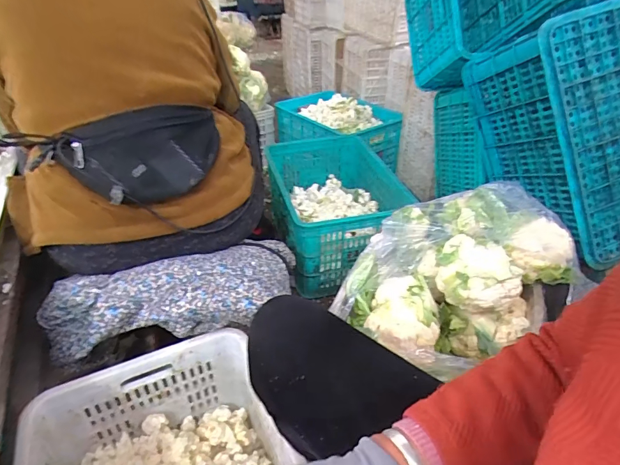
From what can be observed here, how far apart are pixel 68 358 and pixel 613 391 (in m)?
0.761

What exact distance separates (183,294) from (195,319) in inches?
1.79

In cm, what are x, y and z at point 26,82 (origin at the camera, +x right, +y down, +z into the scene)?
(-45.9, -24.3, 65.2)

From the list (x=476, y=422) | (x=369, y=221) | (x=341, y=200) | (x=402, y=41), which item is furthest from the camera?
(x=402, y=41)

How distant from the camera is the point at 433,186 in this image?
150.0 cm

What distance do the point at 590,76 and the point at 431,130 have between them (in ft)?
2.157

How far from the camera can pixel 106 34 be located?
2.012 feet

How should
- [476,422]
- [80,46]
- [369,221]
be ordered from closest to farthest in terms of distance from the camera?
[476,422]
[80,46]
[369,221]

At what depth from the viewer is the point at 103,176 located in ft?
2.065

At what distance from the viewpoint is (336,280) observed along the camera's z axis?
1.158 m

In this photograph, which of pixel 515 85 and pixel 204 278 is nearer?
pixel 204 278

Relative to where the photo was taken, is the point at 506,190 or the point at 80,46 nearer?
the point at 80,46

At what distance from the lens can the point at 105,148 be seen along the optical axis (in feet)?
2.007

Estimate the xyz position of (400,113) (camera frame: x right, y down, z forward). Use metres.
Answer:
(0.374, -0.495, 1.675)

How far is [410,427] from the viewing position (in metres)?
0.320

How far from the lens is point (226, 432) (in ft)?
2.540

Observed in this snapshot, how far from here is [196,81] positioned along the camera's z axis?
0.717 meters

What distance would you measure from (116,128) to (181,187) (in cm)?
13.2

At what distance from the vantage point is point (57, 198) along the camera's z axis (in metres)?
0.674

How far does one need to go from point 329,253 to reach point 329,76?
5.527 feet

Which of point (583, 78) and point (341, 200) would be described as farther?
point (341, 200)

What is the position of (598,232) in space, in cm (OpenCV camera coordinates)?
(58.6, 0.1, 81.9)

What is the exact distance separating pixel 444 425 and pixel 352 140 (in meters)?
1.302
